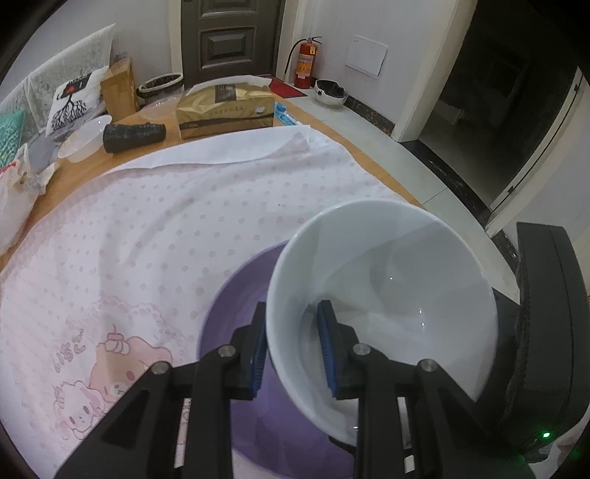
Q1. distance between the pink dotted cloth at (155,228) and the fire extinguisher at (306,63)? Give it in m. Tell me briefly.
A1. Around 1.889 m.

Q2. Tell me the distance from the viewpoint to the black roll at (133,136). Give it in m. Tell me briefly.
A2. Close to 0.270 m.

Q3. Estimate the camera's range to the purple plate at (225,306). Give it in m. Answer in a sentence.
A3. The purple plate at (225,306) sits about 0.157 m away.

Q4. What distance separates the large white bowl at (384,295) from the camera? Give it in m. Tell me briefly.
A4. 0.150 m from the camera.

